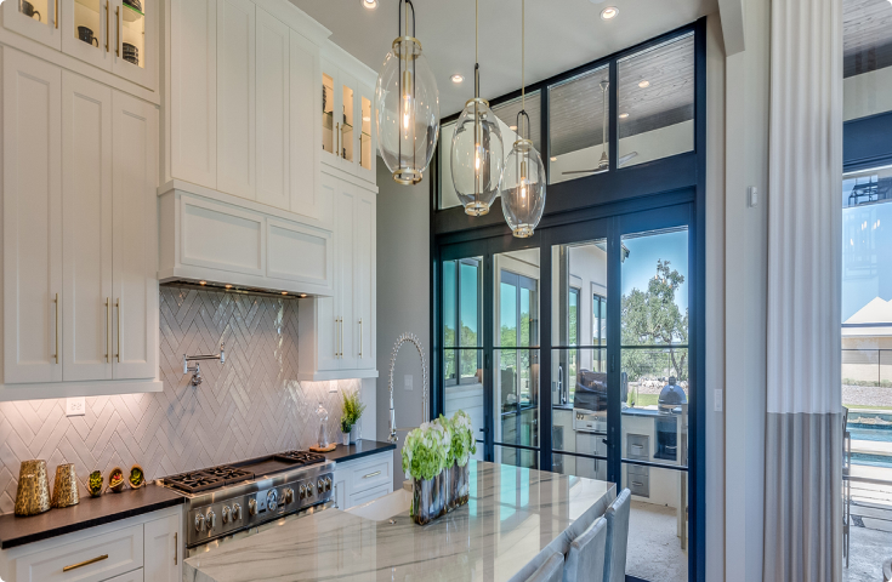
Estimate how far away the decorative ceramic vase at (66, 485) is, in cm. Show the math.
Edge pixels: (64, 463), (64, 507)
True span ≈ 18.5 cm
Apparent span = 507 − 463 = 44 px
Focal length ≈ 500 px
Distance = focal length × true span / apparent span = 500 × 18.5 / 44 = 210.2 cm
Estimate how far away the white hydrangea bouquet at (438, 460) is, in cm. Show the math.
Edge pixels: (440, 414), (440, 516)
True span ≈ 34.7 cm
Apparent span = 516 − 414 = 102 px
Distance = focal length × true span / apparent span = 500 × 34.7 / 102 = 170.1 cm
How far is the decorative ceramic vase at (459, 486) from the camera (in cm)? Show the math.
Edge pixels: (455, 462), (455, 509)
True span ≈ 17.0 cm
Apparent span = 509 − 462 = 47 px
Distance = focal length × true span / apparent span = 500 × 17.0 / 47 = 180.9 cm
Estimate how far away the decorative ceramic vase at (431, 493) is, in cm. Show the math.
Edge pixels: (444, 469), (416, 523)
True span ≈ 20.6 cm
Apparent span = √((444 − 416)² + (523 − 469)²) = 61 px
Distance = focal length × true span / apparent span = 500 × 20.6 / 61 = 168.9 cm
